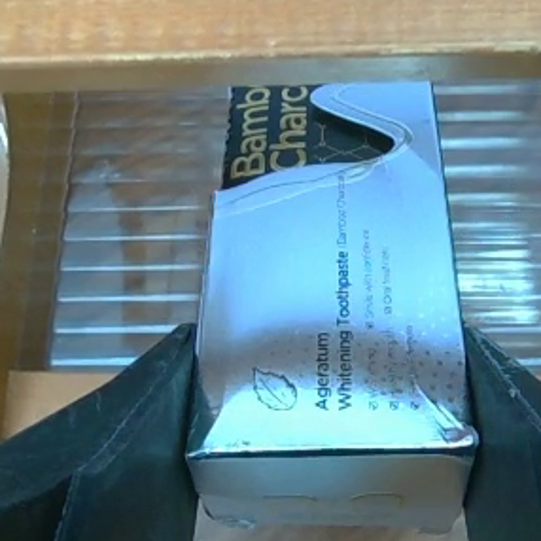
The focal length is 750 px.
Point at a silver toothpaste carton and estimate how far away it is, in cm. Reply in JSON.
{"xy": [333, 413], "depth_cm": 12.2}
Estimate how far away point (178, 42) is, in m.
0.09
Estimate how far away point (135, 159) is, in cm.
25.8
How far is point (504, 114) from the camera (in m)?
0.26
